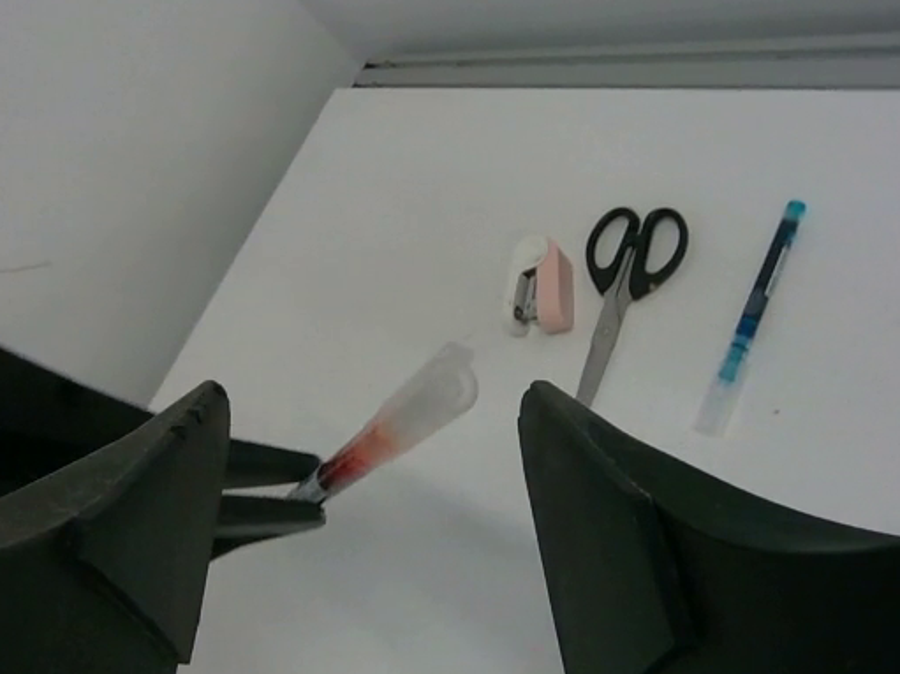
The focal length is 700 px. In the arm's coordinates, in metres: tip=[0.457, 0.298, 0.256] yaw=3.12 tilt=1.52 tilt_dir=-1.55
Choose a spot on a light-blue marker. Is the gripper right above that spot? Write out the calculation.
Light-blue marker: pixel (721, 398)
Where the gripper would land: (739, 618)
Error right in the image ≈ 0.024 m (measured parallel to the ground, though from here the point appears left of the landing spot)
Error up in the image ≈ 0.105 m
Image right, in the arm's axes = (cos(yaw), sin(yaw)) = (cos(3.12), sin(3.12)) = (-1.000, 0.022)
Image up, in the arm's axes = (-sin(yaw), cos(yaw)) = (-0.022, -1.000)
Move = error right × image right + error up × image up = 0.024 × (-1.000, 0.022) + 0.105 × (-0.022, -1.000) = (-0.026, -0.104) m
Goal = tip + move = (0.457, 0.298) + (-0.026, -0.104) = (0.431, 0.194) m
Distance to move = √((-0.026)² + (-0.104)²) = 0.107 m
Lined up (within 0.02 m)? 0.107 ≥ 0.02, so no
